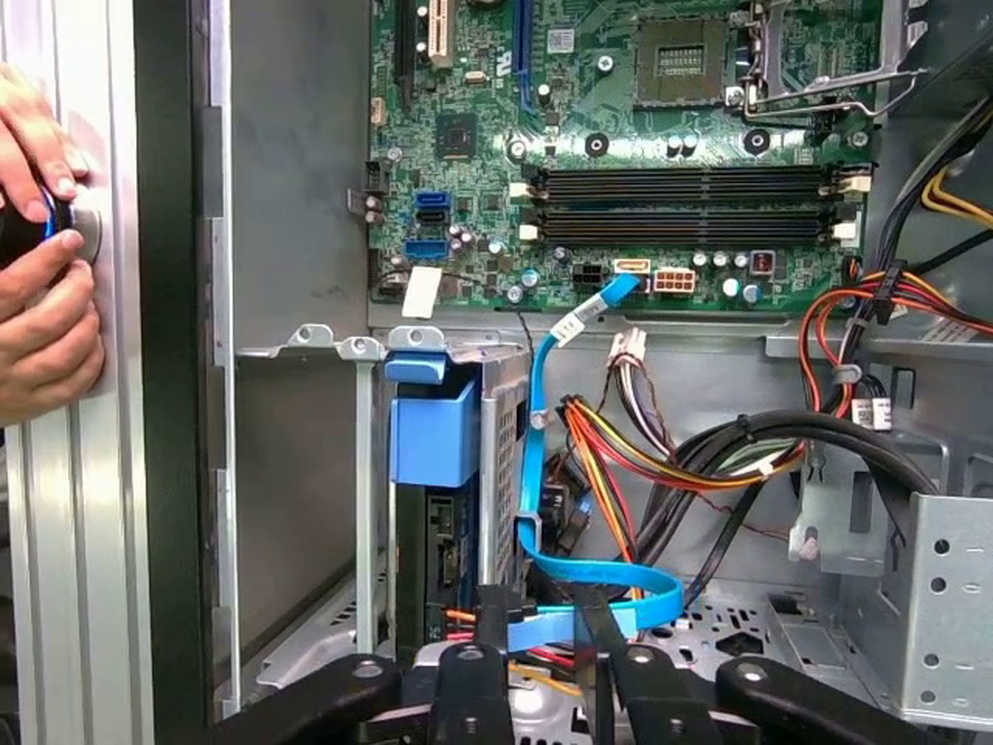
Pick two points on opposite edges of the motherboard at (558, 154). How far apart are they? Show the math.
True size ~ 24.3 cm
Edges: (372, 152), (871, 158)
Apparent size = sqrt((871 - 372)**2 + (158 - 152)**2) = 499 px
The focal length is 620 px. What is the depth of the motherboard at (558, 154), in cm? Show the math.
Depth = focal length * true size / apparent size = 620 * 24.3 / 499 = 30.2 cm
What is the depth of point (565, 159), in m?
0.306
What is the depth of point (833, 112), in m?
0.271
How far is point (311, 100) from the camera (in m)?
0.274
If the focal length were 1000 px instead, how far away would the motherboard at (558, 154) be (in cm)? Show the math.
Depth = focal length * true size / apparent size = 1000 * 24.3 / 499 = 48.7 cm
